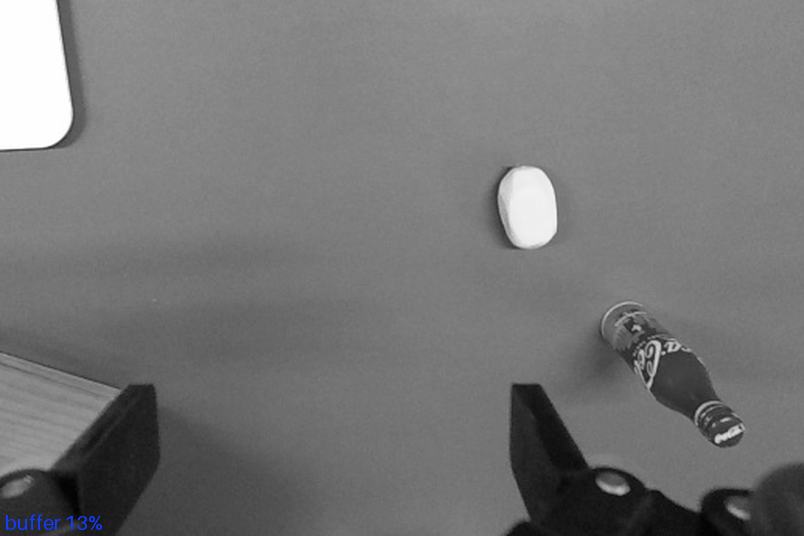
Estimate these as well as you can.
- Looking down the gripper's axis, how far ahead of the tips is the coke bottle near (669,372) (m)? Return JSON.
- {"result_m": 0.322}
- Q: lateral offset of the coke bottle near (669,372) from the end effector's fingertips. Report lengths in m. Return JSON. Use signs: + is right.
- {"right_m": 0.259}
